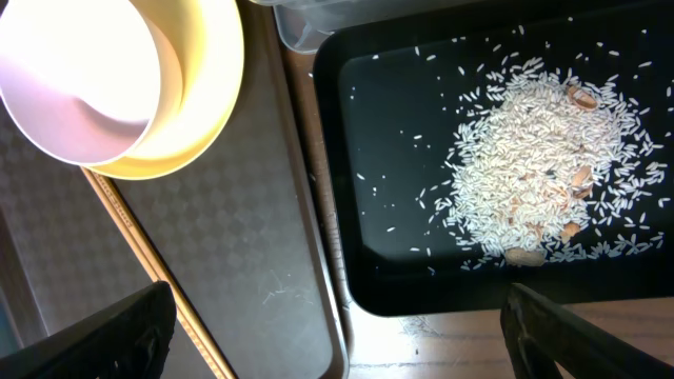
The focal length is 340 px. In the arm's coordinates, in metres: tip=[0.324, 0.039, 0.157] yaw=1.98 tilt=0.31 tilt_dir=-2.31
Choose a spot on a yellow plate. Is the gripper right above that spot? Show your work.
Yellow plate: at (200, 22)
Where the gripper would land: (363, 202)
Error right in the image ≈ -0.121 m
Error up in the image ≈ 0.131 m
Image right, in the arm's axes = (cos(yaw), sin(yaw)) = (cos(1.98), sin(1.98)) = (-0.398, 0.917)
Image up, in the arm's axes = (-sin(yaw), cos(yaw)) = (-0.917, -0.398)
Move = error right × image right + error up × image up = -0.121 × (-0.398, 0.917) + 0.131 × (-0.917, -0.398) = (-0.072, -0.163) m
Goal = tip + move = (0.324, 0.039) + (-0.072, -0.163) = (0.252, -0.124) m
Distance to move = √((-0.072)² + (-0.163)²) = 0.178 m
Lined up (within 0.02 m)? 0.178 ≥ 0.02, so no
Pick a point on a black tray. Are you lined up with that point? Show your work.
Black tray: at (396, 104)
Where the gripper would land: (363, 202)
Error right in the image ≈ 0.022 m
Error up in the image ≈ 0.072 m
Image right, in the arm's axes = (cos(yaw), sin(yaw)) = (cos(1.98), sin(1.98)) = (-0.398, 0.917)
Image up, in the arm's axes = (-sin(yaw), cos(yaw)) = (-0.917, -0.398)
Move = error right × image right + error up × image up = 0.022 × (-0.398, 0.917) + 0.072 × (-0.917, -0.398) = (-0.075, -0.008) m
Goal = tip + move = (0.324, 0.039) + (-0.075, -0.008) = (0.249, 0.031) m
Distance to move = √((-0.075)² + (-0.008)²) = 0.075 m
Lined up (within 0.02 m)? 0.075 ≥ 0.02, so no
